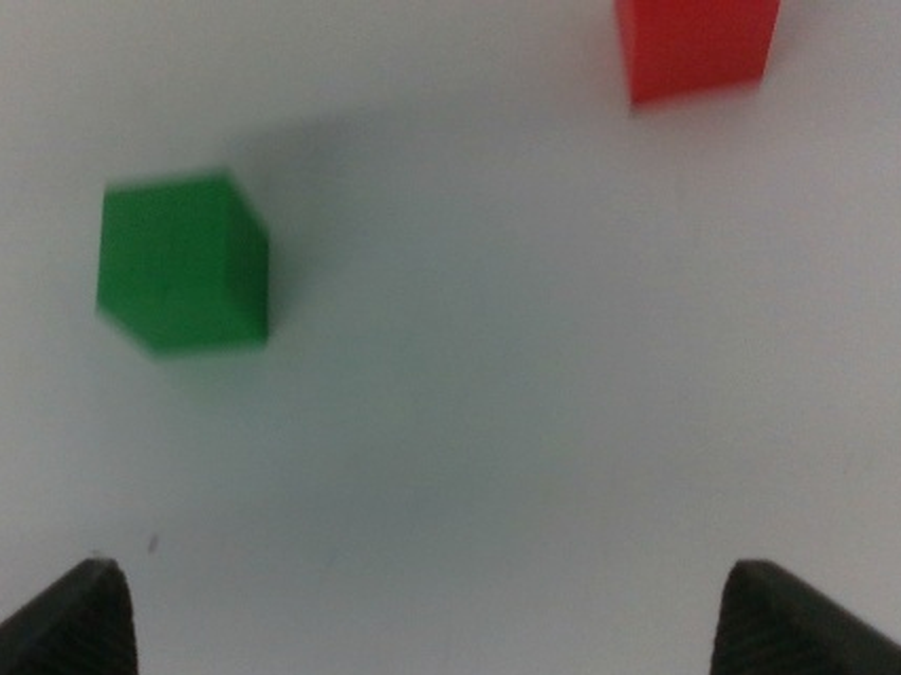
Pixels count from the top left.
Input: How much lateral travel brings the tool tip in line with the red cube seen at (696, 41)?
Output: 4.4 inches to the right
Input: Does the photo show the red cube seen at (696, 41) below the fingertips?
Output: No
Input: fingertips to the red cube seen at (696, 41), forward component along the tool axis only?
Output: Around 10.9 inches
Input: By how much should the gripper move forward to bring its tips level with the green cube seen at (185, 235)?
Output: Around 9.6 inches
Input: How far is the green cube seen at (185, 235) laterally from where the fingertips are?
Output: 3.0 inches to the left
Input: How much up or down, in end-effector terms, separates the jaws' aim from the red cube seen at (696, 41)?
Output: 2.6 inches up
